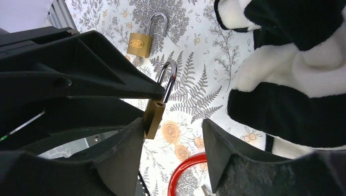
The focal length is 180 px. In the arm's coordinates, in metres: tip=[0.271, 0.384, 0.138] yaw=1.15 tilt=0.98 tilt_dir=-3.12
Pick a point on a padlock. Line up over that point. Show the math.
Padlock: at (154, 118)
Where the gripper would land: (223, 110)
Error right in the image ≈ -0.009 m
Error up in the image ≈ 0.004 m
Image right, in the arm's axes = (cos(yaw), sin(yaw)) = (cos(1.15), sin(1.15)) = (0.408, 0.913)
Image up, in the arm's axes = (-sin(yaw), cos(yaw)) = (-0.913, 0.408)
Move = error right * image right + error up * image up = -0.009 * (0.408, 0.913) + 0.004 * (-0.913, 0.408) = (-0.007, -0.007) m
Target = tip + move = (0.271, 0.384) + (-0.007, -0.007) = (0.264, 0.377) m
Length of the move = sqrt((-0.007)^2 + (-0.007)^2) = 0.010 m
Lined up before moving (within 0.02 m)? 0.010 < 0.02, so yes
